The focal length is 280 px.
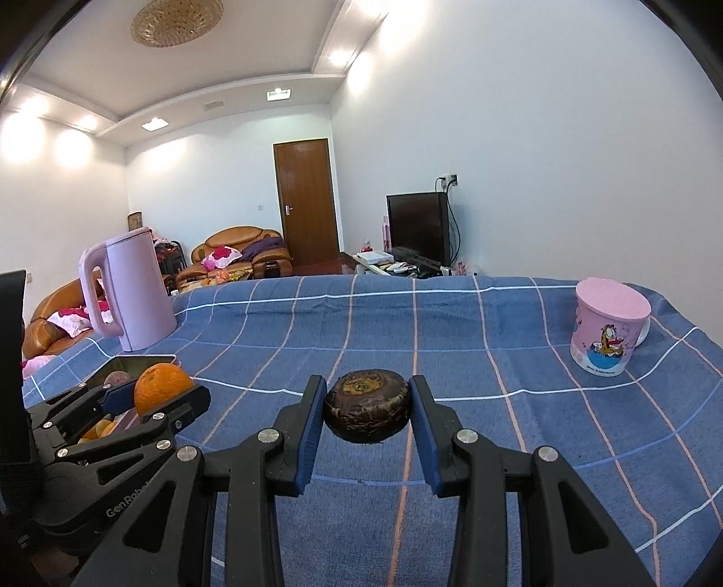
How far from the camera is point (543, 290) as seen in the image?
0.323 metres

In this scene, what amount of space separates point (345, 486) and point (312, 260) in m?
4.357

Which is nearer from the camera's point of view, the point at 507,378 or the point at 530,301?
the point at 507,378

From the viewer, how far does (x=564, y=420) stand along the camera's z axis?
0.180 metres

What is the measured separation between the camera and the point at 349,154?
319.4 centimetres

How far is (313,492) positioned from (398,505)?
5.9 centimetres

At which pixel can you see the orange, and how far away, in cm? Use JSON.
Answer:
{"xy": [161, 389], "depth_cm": 12.7}

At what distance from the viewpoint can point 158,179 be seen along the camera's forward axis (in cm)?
308.0

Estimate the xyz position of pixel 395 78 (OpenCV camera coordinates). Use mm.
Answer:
(251, -1897, 1663)

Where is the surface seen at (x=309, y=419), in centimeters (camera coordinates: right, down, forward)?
(-1.8, 3.6, 8.6)

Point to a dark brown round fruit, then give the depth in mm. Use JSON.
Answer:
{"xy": [367, 411], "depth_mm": 97}

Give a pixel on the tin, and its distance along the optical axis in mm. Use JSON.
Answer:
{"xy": [136, 361], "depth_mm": 270}

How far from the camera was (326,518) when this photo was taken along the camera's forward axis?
14.0 centimetres

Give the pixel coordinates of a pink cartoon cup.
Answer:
(608, 332)

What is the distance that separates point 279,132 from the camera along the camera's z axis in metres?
3.510

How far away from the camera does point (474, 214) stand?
1.390 metres

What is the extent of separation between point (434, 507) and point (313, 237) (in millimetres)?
4373

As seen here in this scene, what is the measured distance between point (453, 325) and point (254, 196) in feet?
13.741

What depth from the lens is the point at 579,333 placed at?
24.1cm

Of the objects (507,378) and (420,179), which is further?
(420,179)

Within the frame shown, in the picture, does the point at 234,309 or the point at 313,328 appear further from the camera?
the point at 234,309
